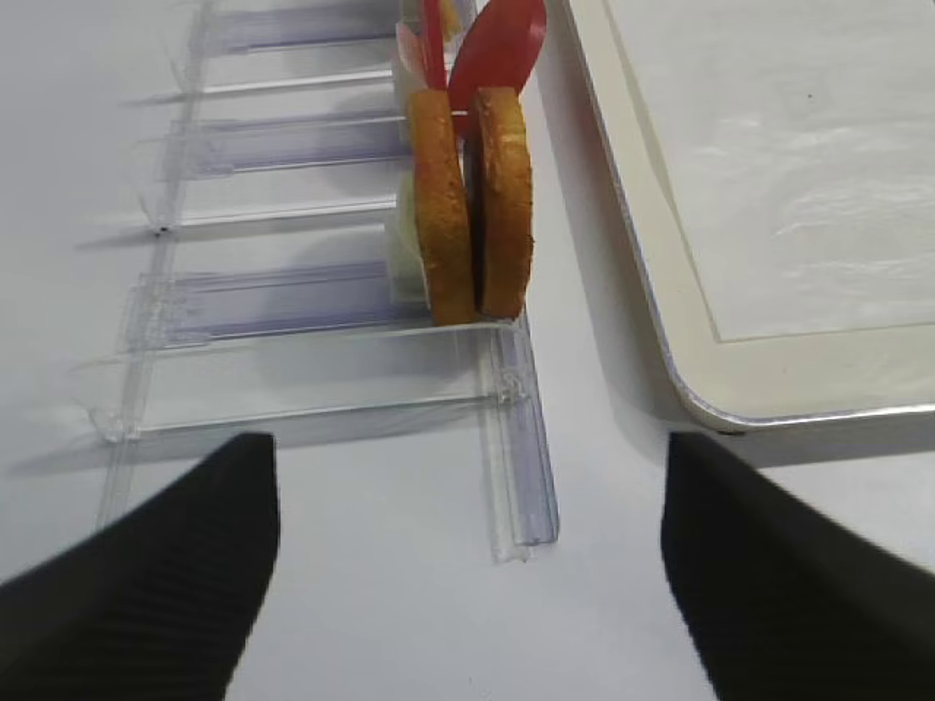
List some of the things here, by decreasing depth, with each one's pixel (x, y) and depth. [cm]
red plastic object: [503, 46]; 36.2 cm
clear acrylic rack: [281, 294]; 35.1 cm
red plastic object: [433, 38]; 34.0 cm
white tray: [764, 381]; 31.2 cm
brown sponge: [443, 228]; 26.0 cm
brown sponge: [500, 173]; 25.6 cm

